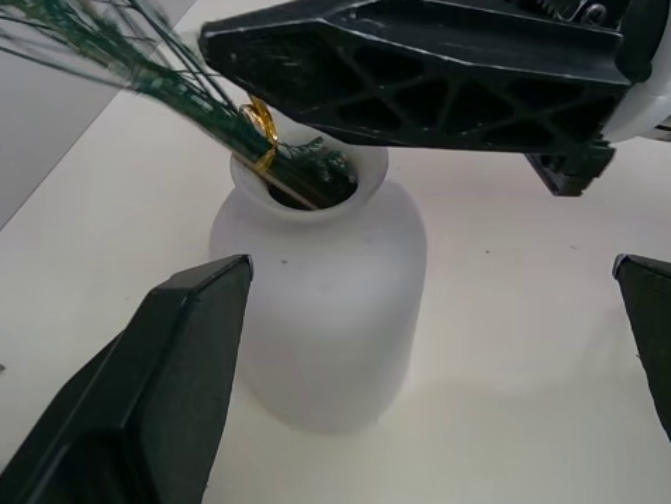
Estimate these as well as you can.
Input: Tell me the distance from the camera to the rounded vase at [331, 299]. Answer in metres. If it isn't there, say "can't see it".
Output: 0.171
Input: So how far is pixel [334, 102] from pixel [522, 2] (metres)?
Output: 0.049
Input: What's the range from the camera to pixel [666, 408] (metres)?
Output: 0.083
